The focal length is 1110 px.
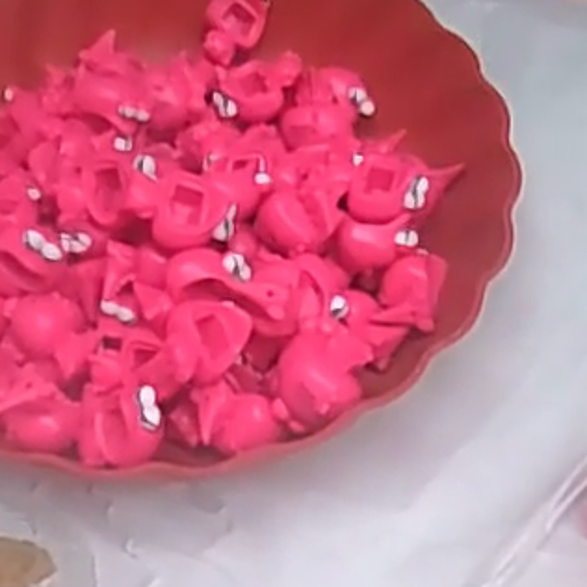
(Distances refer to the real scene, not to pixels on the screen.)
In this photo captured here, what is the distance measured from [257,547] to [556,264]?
0.154 metres

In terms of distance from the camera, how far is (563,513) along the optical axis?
360 millimetres

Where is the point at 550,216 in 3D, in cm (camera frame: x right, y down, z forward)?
(9.6, -2.9, 42.3)

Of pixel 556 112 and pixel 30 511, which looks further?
pixel 556 112

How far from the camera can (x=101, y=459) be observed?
0.351 meters

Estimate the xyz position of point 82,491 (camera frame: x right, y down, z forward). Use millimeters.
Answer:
(-71, 67, 370)

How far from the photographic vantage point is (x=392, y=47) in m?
0.445

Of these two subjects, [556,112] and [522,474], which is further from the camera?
[556,112]

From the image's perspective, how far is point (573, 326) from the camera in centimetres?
40.1

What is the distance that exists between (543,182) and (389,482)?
0.137 m

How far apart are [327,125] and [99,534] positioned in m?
0.176

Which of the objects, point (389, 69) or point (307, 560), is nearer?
point (307, 560)

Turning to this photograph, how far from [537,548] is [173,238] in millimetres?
152

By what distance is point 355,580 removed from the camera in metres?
0.348

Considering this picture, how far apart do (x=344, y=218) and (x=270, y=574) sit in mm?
125

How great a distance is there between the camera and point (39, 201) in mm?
393

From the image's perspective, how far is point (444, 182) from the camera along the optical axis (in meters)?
0.421

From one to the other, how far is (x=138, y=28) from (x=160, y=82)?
0.064m

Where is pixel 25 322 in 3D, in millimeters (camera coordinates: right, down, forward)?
(-91, 10, 370)

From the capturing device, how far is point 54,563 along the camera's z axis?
357 mm

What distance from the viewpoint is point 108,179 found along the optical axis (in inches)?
14.58
